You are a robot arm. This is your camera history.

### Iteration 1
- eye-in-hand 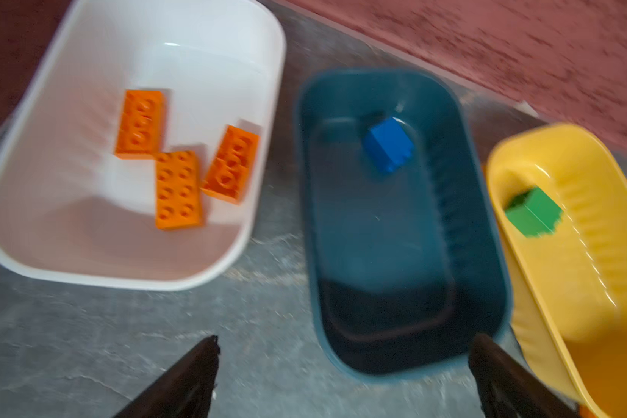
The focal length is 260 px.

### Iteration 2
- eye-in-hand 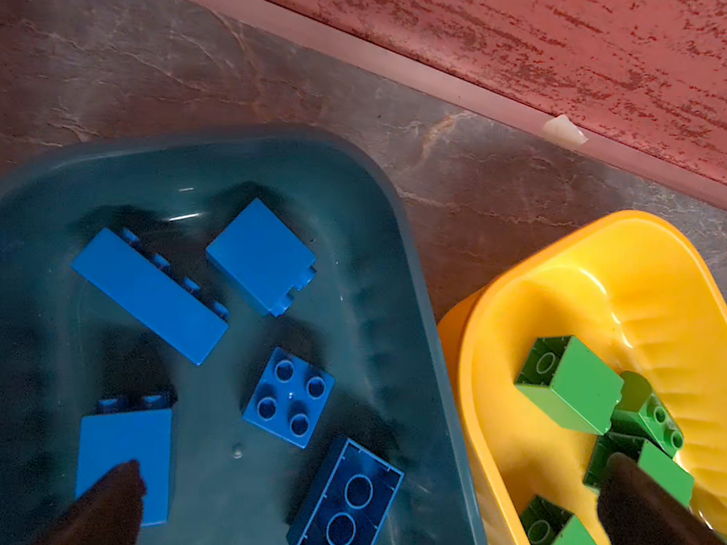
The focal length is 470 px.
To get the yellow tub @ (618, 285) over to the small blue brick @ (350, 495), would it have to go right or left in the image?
Left.
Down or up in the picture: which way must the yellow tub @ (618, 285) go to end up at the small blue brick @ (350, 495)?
Down.
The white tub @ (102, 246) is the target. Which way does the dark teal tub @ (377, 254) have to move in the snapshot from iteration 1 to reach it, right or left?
Left.
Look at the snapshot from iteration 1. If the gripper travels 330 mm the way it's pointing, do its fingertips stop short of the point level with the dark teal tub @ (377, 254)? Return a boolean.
False
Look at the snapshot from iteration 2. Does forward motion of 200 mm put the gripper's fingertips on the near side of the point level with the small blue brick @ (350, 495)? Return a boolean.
False
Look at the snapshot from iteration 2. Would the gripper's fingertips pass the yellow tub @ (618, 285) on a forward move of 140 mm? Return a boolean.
False
